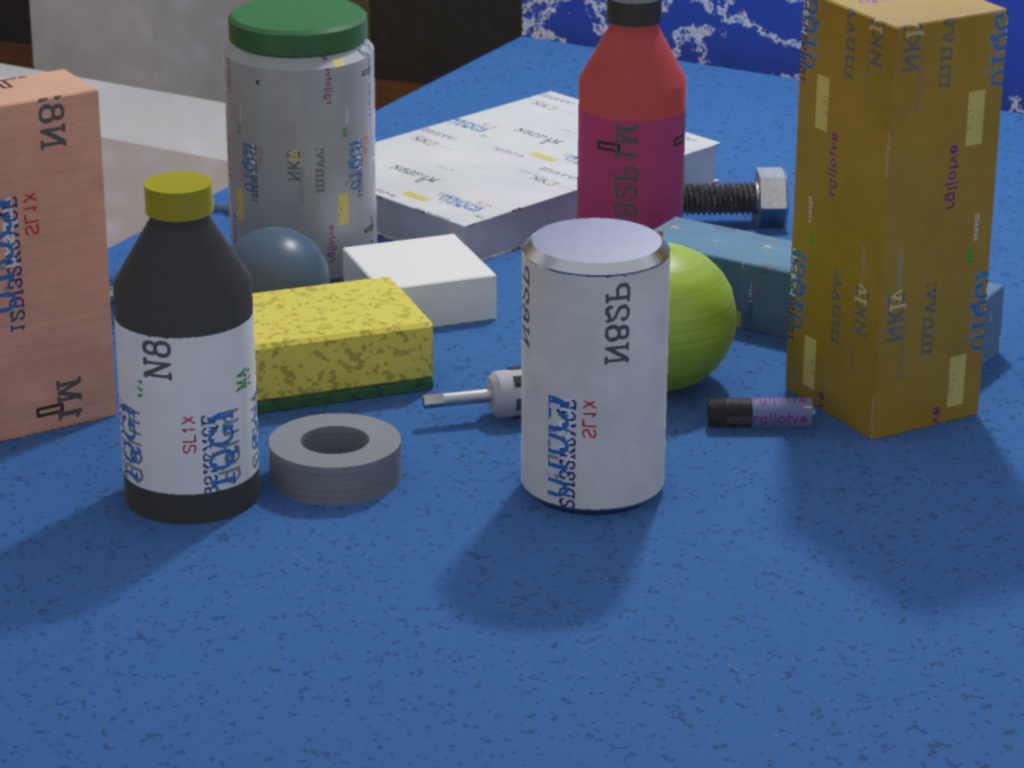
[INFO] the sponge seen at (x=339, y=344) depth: 4.5 feet
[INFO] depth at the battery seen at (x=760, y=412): 4.4 feet
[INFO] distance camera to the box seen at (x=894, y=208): 4.3 feet
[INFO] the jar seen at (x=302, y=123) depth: 4.9 feet
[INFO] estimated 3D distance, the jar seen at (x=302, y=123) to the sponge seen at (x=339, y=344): 0.5 feet
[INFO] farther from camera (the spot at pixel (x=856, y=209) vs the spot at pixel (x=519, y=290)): The spot at pixel (x=519, y=290)
